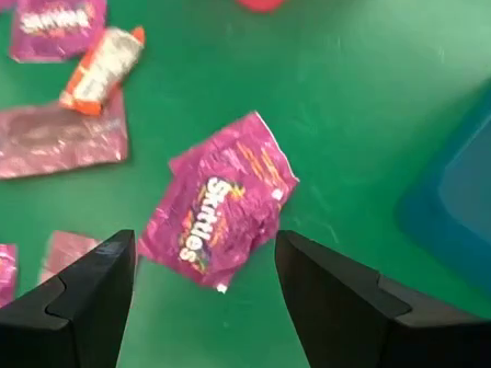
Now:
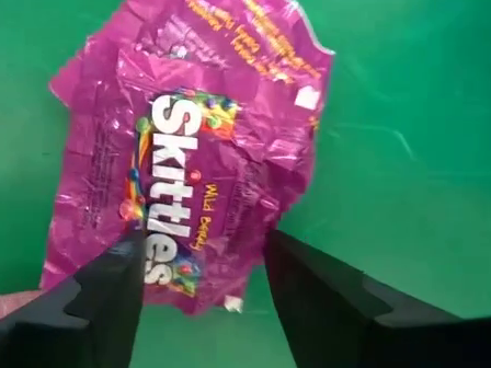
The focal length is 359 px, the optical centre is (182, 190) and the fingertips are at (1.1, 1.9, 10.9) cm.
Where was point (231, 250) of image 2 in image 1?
[227, 253]
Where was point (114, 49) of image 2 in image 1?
[200, 155]
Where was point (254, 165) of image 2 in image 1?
[246, 216]
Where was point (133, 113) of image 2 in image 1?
[200, 182]
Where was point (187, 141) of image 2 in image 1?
[219, 198]
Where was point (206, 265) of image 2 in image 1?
[213, 257]
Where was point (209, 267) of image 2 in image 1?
[215, 259]
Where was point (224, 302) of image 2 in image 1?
[217, 286]
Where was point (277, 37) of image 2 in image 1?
[272, 167]
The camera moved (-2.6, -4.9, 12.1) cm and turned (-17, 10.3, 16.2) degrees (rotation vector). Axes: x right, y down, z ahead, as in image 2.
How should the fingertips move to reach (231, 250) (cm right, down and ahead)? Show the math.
Same point in image 1: (227, 253)
Lens distortion: small
Corrected for the turn = (227, 253) rotated by (17, -10.3, -16.2) degrees = (163, 141)
Disparity in y = 141 - 250 = -109 px
Pixels from centre = 141 - 190 = -49 px
Depth = (focal length * move down - pixels from centre * move ahead) / disparity = (359 * (-4.9) - (-49) * 12.1) / (-109) = (-1759.1 - (-592.9)) / (-109) = -1166.2 / (-109) = 10.7 cm
Right of the camera = (x - centre x) * depth / focal length = (231 - 182) * 10.7 / 359 = 1.5 cm
Down from the camera = (y - centre y) * depth / focal length = (250 - 190) * 10.7 / 359 = 1.8 cm
Offset = (right, down, depth) - fingertips = (1.5, 1.8, 10.7) - (1.1, 1.9, 10.9) = (0.4, -0.1, -0.2) cm
Between the fingers? yes
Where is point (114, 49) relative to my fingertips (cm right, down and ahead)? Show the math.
Same point in image 1: (200, 155)
Lens distortion: small
Corrected for the turn = (200, 155) rotated by (17, -10.3, -16.2) degrees = (107, 47)
Disparity in x = 107 - 114 = -7 px, too small to triangulate
Depth by eye ~ 10.2 cm
Right of the camera = (x - centre x) * depth / focal length = (114 - 182) * 10.2 / 359 = -1.9 cm
Down from the camera = (y - centre y) * depth / focal length = (49 - 190) * 10.2 / 359 = -4.0 cm
Offset = (right, down, depth) - fingertips = (-1.9, -4.0, 10.2) - (1.1, 1.9, 10.9) = (-3.0, -5.9, -0.7) cm
Between the fingers? no
